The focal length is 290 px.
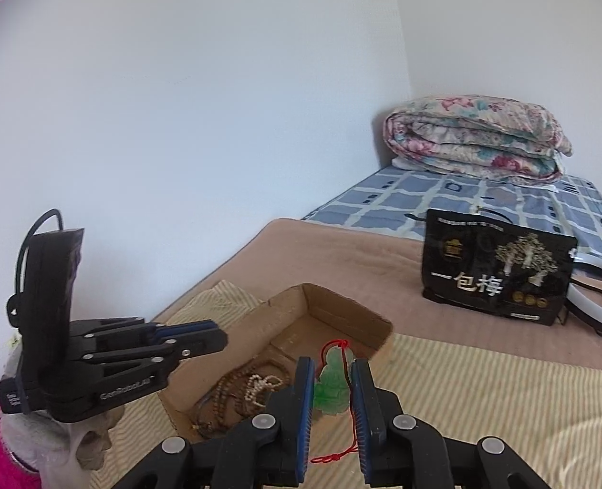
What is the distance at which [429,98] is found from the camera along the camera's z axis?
968 millimetres

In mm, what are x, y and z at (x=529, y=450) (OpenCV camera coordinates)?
(239, 207, 179)

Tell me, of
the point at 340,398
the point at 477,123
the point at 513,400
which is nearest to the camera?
the point at 340,398

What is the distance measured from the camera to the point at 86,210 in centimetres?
40.8

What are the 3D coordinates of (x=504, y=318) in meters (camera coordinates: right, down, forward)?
(0.311, 0.103, 0.360)

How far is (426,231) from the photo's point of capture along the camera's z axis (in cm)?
40.6

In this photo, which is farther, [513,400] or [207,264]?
[207,264]

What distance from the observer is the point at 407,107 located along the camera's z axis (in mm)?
998

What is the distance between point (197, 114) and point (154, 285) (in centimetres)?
35.9

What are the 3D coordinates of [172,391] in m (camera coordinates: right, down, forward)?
(-0.164, 0.175, 0.306)

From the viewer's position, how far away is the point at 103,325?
191 millimetres

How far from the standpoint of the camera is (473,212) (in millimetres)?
709

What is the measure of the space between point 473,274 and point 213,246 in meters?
0.53

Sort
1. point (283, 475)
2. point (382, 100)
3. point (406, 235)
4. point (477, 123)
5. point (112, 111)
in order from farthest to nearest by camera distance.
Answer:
1. point (382, 100)
2. point (477, 123)
3. point (406, 235)
4. point (112, 111)
5. point (283, 475)

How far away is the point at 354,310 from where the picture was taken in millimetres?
370

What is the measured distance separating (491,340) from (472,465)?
0.36 metres

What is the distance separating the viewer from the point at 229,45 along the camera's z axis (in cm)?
55.7

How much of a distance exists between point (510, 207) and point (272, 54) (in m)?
0.80

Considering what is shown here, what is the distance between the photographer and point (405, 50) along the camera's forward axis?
1263mm

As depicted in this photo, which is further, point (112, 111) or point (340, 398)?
point (112, 111)

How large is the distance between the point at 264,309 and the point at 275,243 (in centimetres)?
29.9

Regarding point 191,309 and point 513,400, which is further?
point 191,309

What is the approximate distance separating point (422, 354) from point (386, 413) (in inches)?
12.11
